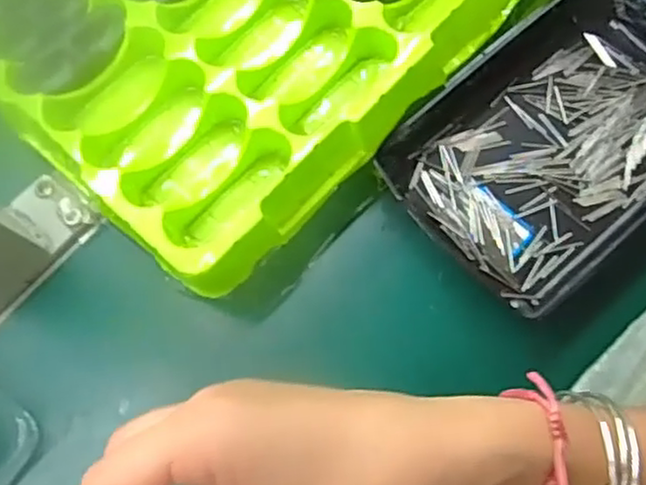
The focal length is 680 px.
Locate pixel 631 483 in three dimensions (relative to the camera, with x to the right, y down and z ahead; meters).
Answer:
(0.110, 0.086, 0.238)

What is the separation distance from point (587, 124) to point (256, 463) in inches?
10.64

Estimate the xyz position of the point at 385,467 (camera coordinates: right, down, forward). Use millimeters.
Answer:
(19, 66, 202)

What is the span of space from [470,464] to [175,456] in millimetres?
89

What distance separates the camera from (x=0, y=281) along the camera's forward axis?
14.52 inches

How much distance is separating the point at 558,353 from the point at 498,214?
7.9 centimetres

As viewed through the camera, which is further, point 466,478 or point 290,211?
point 290,211

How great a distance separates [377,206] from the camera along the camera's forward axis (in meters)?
0.367

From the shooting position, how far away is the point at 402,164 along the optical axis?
14.69 inches

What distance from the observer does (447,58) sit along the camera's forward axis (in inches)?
13.76

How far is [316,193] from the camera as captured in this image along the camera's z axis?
13.54 inches

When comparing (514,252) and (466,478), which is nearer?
(466,478)

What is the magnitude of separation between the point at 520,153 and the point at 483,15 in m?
0.077

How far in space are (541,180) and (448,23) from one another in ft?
0.324

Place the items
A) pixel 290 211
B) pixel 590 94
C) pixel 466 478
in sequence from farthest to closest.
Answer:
pixel 590 94 → pixel 290 211 → pixel 466 478

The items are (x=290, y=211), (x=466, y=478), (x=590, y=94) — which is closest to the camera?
(x=466, y=478)

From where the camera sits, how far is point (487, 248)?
0.355m

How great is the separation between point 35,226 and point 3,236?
0.031 m

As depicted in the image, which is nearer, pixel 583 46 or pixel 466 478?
pixel 466 478

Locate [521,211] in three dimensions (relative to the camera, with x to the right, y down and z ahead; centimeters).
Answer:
(10.7, -1.6, 36.0)

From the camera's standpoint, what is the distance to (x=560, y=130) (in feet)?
1.216

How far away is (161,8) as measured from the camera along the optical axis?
0.373 meters

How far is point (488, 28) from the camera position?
35.8 cm
